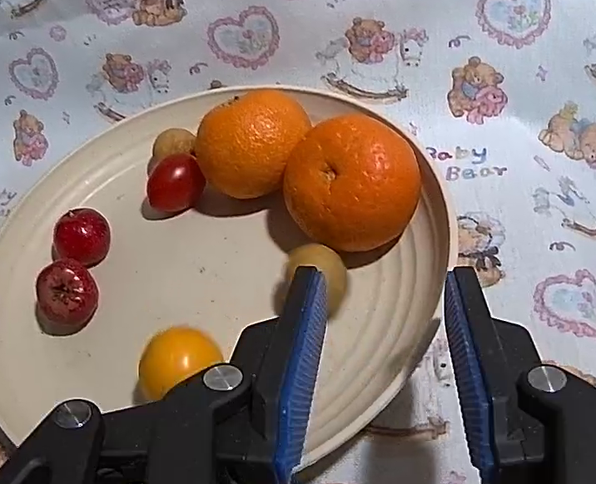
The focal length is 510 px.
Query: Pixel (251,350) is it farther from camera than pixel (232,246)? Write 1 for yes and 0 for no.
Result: 0
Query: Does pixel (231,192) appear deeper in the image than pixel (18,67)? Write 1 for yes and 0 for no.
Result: 0
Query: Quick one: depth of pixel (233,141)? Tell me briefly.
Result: Approximately 0.195 m.
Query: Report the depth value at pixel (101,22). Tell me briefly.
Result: Close to 0.231 m.
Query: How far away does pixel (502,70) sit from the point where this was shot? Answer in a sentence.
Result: It's about 0.222 m away.
